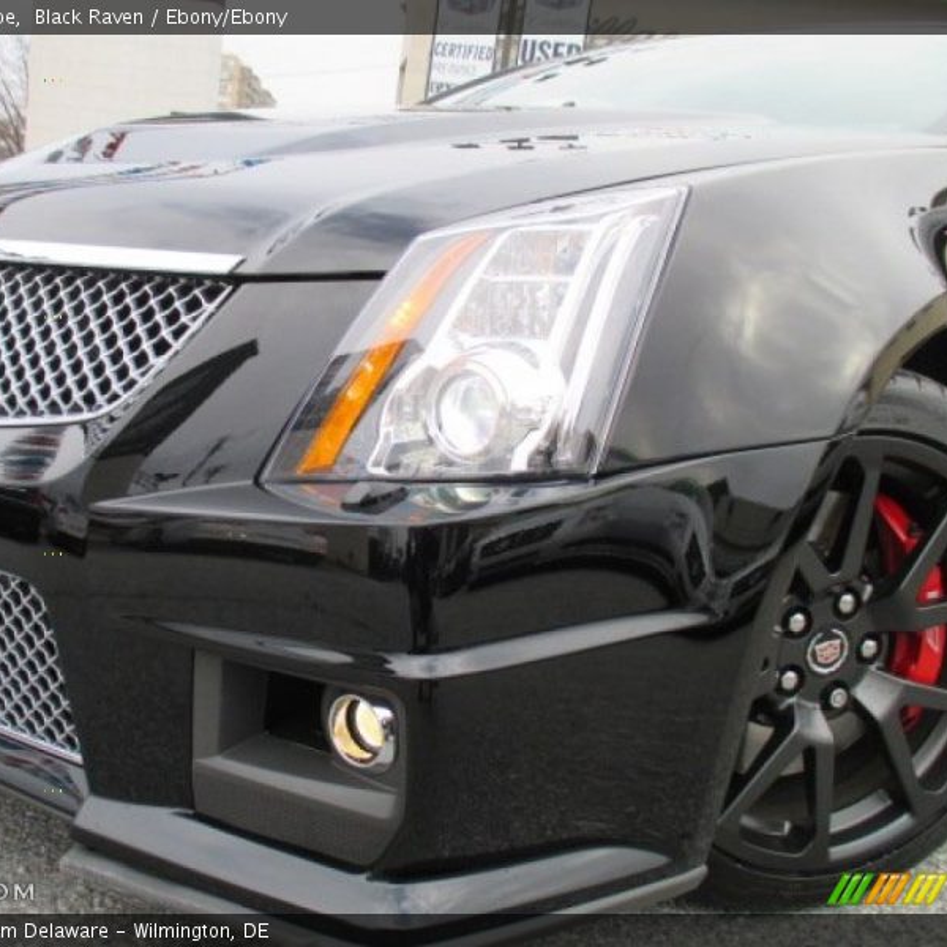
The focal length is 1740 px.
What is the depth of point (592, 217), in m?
2.068
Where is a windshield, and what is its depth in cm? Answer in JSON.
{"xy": [759, 81], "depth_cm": 309.1}
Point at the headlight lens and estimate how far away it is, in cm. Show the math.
Location: (490, 346)
Edges: (281, 479), (682, 204)
Span in pixels = sqrt((682 - 281)^2 + (479 - 204)^2) = 486 px
True span: about 56.6 cm
Depth = focal length * true span / span in pixels = 1740 * 56.6 / 486 = 202.6 cm
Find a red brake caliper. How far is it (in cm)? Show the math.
Location: (922, 643)
Edges: (894, 499), (916, 725)
Span in pixels = sqrt((916 - 894)^2 + (725 - 499)^2) = 227 px
True span: about 32.5 cm
Depth = focal length * true span / span in pixels = 1740 * 32.5 / 227 = 249.1 cm
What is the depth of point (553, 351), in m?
2.015
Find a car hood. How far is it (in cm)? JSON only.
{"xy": [327, 180], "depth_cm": 228.7}
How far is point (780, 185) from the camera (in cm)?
216.8
